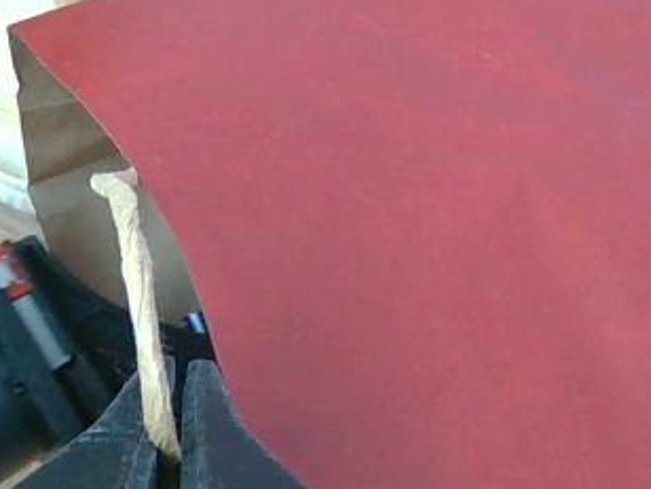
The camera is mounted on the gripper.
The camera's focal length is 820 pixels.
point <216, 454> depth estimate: 10 centimeters
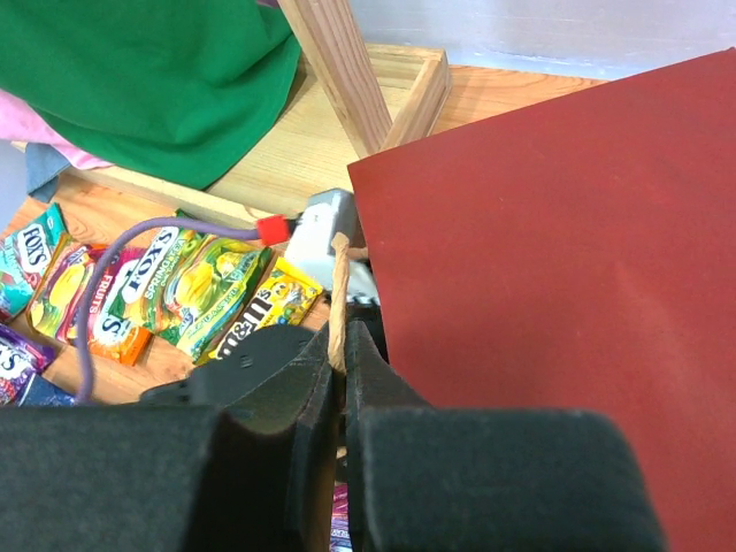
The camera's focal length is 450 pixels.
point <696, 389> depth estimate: 17 centimeters
